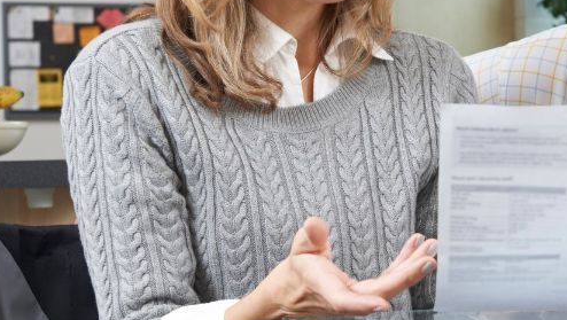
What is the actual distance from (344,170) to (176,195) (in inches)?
8.0

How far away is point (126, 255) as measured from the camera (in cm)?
135

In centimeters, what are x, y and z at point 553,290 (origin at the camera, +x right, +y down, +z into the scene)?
(22, 11, 108)

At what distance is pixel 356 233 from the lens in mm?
1477

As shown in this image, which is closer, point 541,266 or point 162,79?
point 541,266

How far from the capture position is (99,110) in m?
1.40

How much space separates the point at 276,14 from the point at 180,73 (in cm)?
18

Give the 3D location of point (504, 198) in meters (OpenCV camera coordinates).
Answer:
(0.17, 0.03, 1.00)

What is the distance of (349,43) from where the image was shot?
1582 millimetres

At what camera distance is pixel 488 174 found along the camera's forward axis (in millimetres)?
1000

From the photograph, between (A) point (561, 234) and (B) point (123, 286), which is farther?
(B) point (123, 286)

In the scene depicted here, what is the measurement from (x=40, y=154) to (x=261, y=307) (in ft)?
18.0

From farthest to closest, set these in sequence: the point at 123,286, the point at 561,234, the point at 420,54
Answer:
1. the point at 420,54
2. the point at 123,286
3. the point at 561,234

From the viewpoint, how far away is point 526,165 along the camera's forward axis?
99cm

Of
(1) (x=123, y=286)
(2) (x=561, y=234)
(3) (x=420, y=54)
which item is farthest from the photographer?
(3) (x=420, y=54)

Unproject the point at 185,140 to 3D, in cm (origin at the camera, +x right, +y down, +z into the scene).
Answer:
(-10, -2, 142)

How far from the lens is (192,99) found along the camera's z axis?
144 cm

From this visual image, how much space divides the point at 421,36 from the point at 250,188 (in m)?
0.38

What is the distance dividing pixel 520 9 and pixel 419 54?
3.03 meters

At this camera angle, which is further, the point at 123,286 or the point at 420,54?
the point at 420,54

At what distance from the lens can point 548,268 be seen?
1.05 metres

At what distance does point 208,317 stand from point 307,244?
0.57 ft

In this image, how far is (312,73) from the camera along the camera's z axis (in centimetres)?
158
